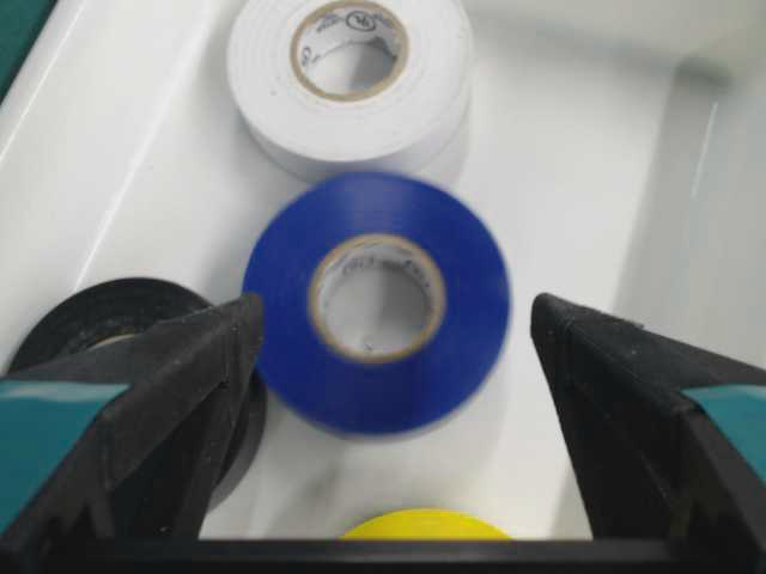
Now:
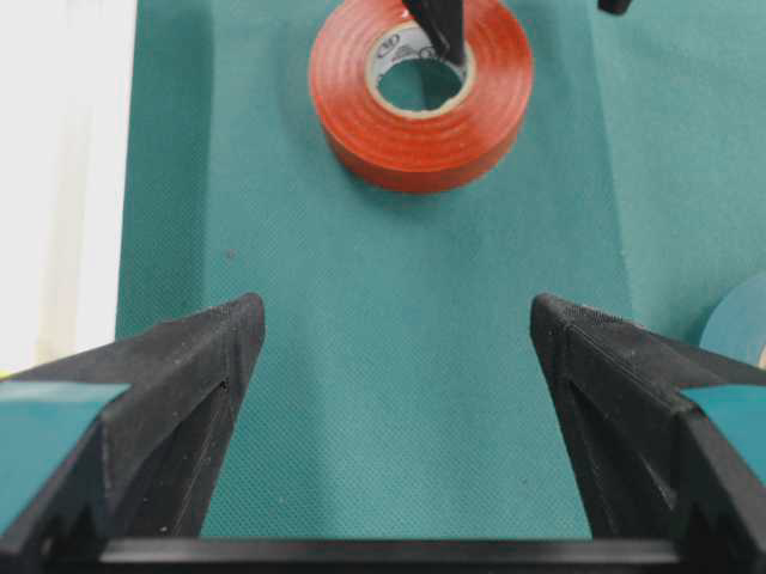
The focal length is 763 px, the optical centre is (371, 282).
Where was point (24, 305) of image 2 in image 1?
[542, 468]
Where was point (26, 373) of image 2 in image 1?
on the gripper
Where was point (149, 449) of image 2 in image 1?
on the gripper
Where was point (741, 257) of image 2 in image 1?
out of view
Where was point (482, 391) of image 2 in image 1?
out of view
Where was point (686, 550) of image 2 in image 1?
on the gripper
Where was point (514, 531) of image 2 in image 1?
out of view
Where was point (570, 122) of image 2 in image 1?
out of view
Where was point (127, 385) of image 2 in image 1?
on the gripper
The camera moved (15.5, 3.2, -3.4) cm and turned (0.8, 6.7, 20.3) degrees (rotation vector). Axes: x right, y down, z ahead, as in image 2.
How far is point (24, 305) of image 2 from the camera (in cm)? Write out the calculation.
In image 1: (542, 468)
Lens distortion: small
With the camera's turn undone = (542, 468) rotated by (-0.8, -6.7, -20.3) degrees = (507, 421)
Disparity in x = 507 - 24 = 483 px
Pixels from centre = 507 - 371 = 136 px
Depth = (focal length · move right - pixels from centre · move ahead) / disparity = (763 · 15.5 - 136 · (-3.4)) / 483 = (11826.5 - (-462.4)) / 483 = 12288.9 / 483 = 25.4 cm
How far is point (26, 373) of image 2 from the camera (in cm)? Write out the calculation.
In image 1: it moves with the camera, so can't triangulate
Depth ≈ 11.5 cm
